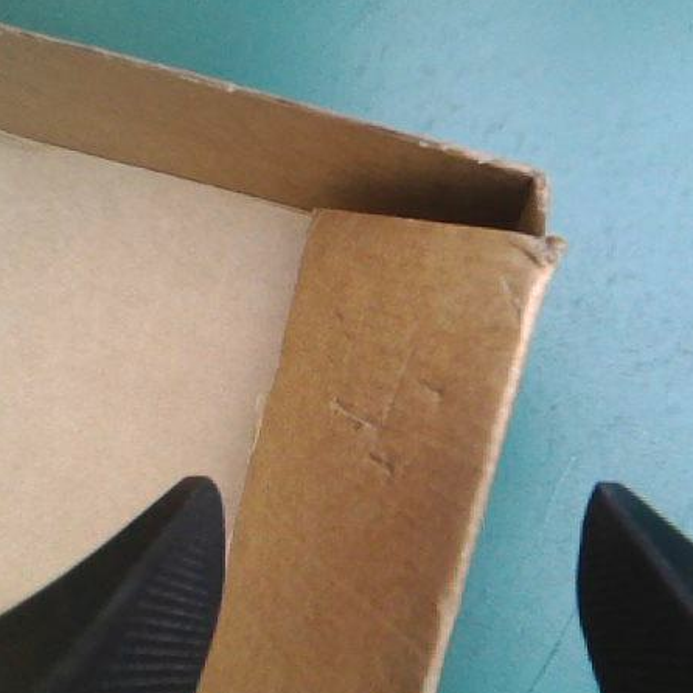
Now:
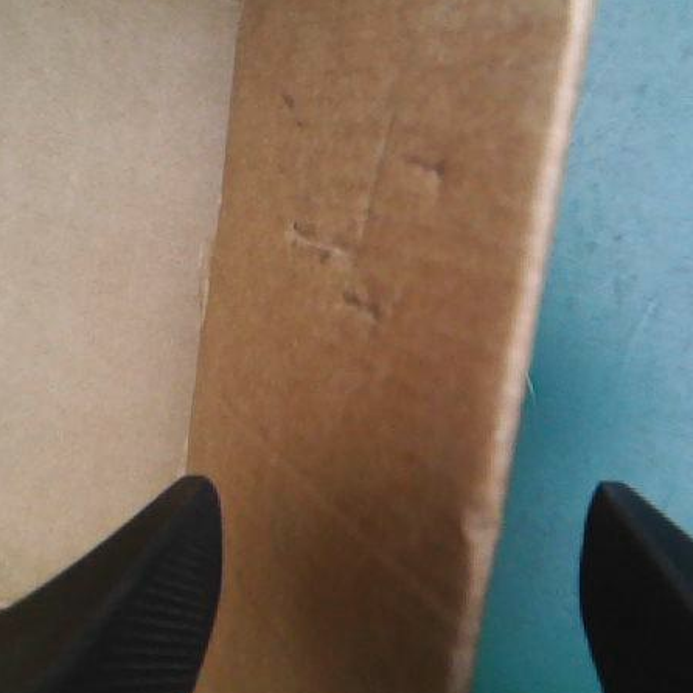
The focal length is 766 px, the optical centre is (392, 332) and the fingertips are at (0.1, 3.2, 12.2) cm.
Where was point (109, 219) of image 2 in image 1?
[171, 359]
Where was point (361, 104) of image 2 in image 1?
[392, 337]
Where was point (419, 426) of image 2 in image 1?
[414, 545]
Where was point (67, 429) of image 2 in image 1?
[117, 518]
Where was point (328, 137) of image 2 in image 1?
[367, 350]
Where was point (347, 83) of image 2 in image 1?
[383, 320]
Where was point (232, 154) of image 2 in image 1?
[290, 336]
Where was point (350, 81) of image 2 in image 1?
[385, 320]
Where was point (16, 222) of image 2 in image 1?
[95, 355]
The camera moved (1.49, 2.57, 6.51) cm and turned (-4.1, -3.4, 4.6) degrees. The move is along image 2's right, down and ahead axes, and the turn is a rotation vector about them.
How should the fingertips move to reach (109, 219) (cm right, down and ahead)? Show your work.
Match in image 1: (171, 359)
Lens distortion: small
With the camera's turn undone = (171, 359) rotated by (4.1, 3.4, -4.6) degrees = (220, 320)
Disparity in x = 220 - 109 = 111 px
Pixels from centre = 220 - 392 = -172 px
Depth = (focal length * move right - pixels from centre * move ahead) / disparity = (766 * 1.49 - (-172) * 6.51) / 111 = (1141.34 - (-1119.72)) / 111 = 2261.06 / 111 = 20.4 cm
Right of the camera = (x - centre x) * depth / focal length = (109 - 392) * 20.4 / 766 = -7.5 cm
Down from the camera = (y - centre y) * depth / focal length = (219 - 332) * 20.4 / 766 = -3.0 cm
Offset = (right, down, depth) - fingertips = (-7.5, -3.0, 20.4) - (0.1, 3.2, 12.2) = (-7.6, -6.2, 8.2) cm
Would the fingertips close on that exact spot? no
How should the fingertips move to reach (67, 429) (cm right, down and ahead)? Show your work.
Match in image 1: (117, 518)
Lens distortion: small
With the camera's turn undone = (117, 518) rotated by (4.1, 3.4, -4.6) degrees = (184, 477)
Disparity in x = 184 - 67 = 117 px
Pixels from centre = 184 - 392 = -208 px
Depth = (focal length * move right - pixels from centre * move ahead) / disparity = (766 * 1.49 - (-208) * 6.51) / 117 = (1141.34 - (-1354.08)) / 117 = 2495.42 / 117 = 21.3 cm
Right of the camera = (x - centre x) * depth / focal length = (67 - 392) * 21.3 / 766 = -9.0 cm
Down from the camera = (y - centre y) * depth / focal length = (429 - 332) * 21.3 / 766 = 2.7 cm
Offset = (right, down, depth) - fingertips = (-9.0, 2.7, 21.3) - (0.1, 3.2, 12.2) = (-9.1, -0.5, 9.1) cm
Would the fingertips close on that exact spot? no
